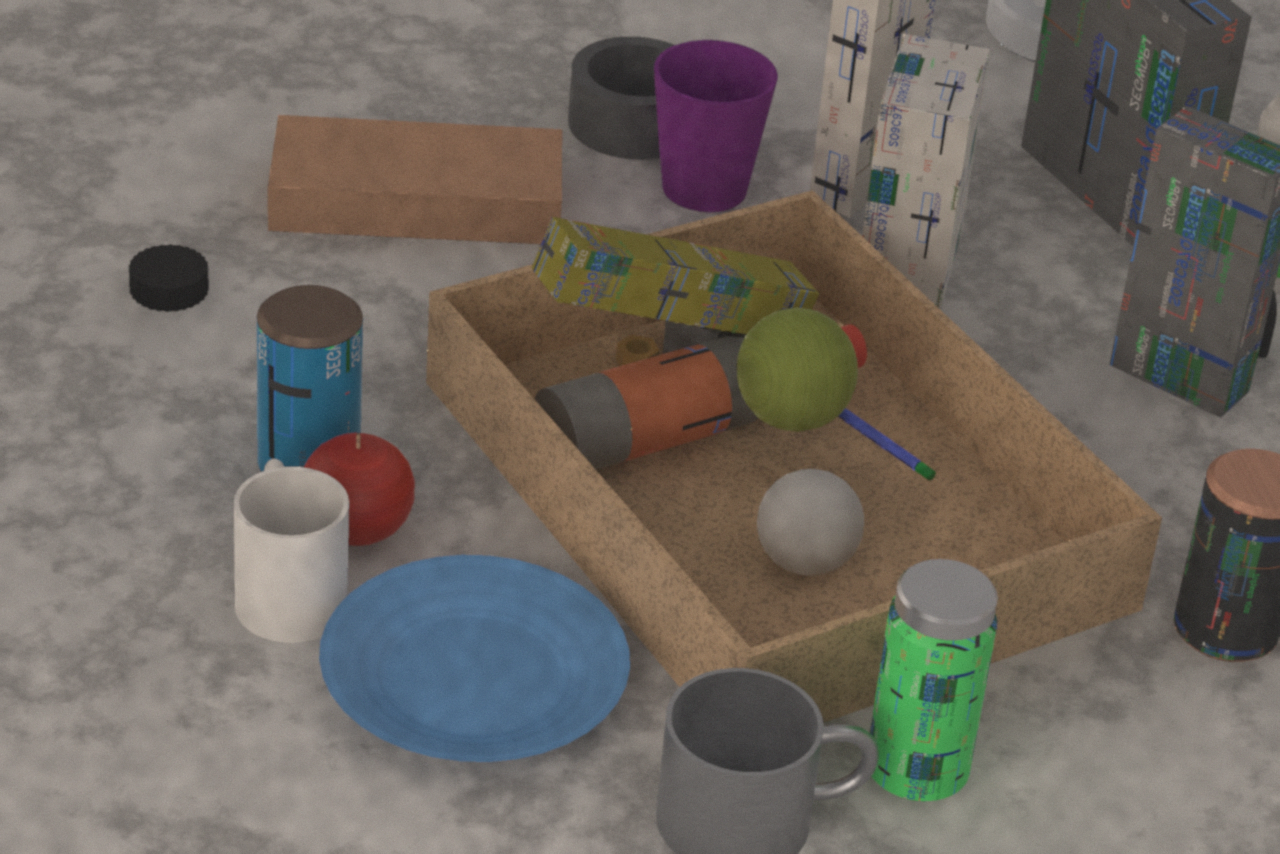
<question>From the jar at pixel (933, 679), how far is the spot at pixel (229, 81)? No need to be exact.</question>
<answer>3 ft</answer>
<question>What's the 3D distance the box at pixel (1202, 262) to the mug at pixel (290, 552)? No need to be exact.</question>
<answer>2 ft</answer>
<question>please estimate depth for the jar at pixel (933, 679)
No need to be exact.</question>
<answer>6 ft</answer>
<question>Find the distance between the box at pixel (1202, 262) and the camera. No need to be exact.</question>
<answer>7 ft</answer>
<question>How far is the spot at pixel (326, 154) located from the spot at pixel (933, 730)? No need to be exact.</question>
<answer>2 ft</answer>
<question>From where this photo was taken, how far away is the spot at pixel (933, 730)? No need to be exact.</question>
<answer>6 ft</answer>
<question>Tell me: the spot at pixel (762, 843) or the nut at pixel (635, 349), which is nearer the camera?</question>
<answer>the spot at pixel (762, 843)</answer>
